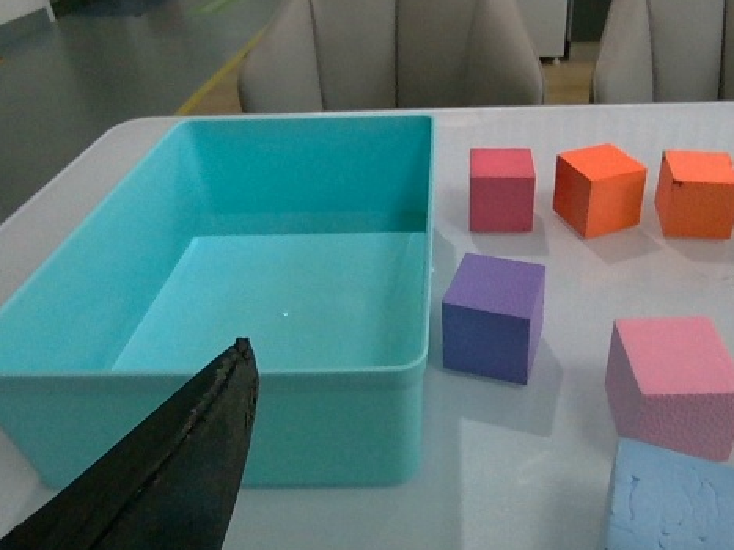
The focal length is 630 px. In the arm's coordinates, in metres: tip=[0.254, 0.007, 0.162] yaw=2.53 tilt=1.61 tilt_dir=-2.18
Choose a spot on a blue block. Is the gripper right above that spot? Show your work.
Blue block: pixel (678, 506)
Spot straight below the gripper: below the picture
Offset right in the picture ~ 0.102 m
Offset up in the picture ~ 0.101 m
Picture right, in the arm's axes = (cos(yaw), sin(yaw)) = (cos(2.53), sin(2.53)) = (-0.819, 0.574)
Picture up, in the arm's axes = (-sin(yaw), cos(yaw)) = (-0.574, -0.819)
Move = offset right * picture right + offset up * picture up = 0.102 * (-0.819, 0.574) + 0.101 * (-0.574, -0.819) = (-0.142, -0.024) m
Target = tip + move = (0.254, 0.007) + (-0.142, -0.024) = (0.112, -0.017) m
Distance to move = sqrt((-0.142)**2 + (-0.024)**2) = 0.144 m
Lined up (within 0.02 m)? 0.144 >= 0.02, so no
